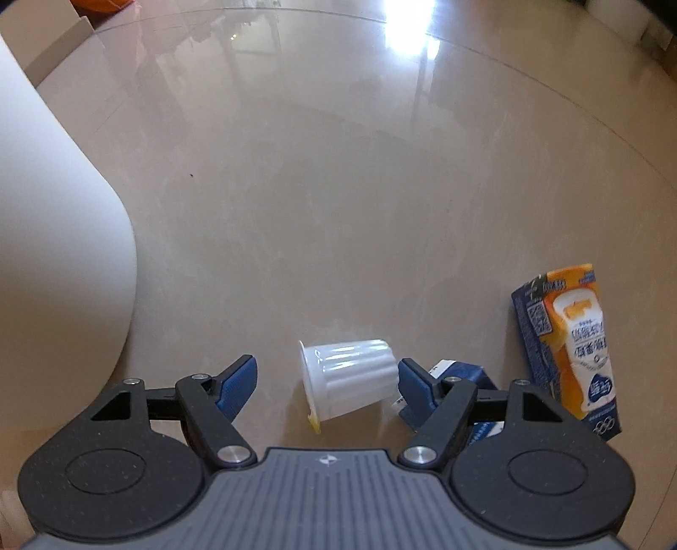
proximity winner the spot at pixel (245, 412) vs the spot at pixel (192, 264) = the spot at pixel (245, 412)
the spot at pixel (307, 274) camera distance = 191 mm
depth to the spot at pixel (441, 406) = 77 mm
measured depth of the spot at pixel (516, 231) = 192 mm
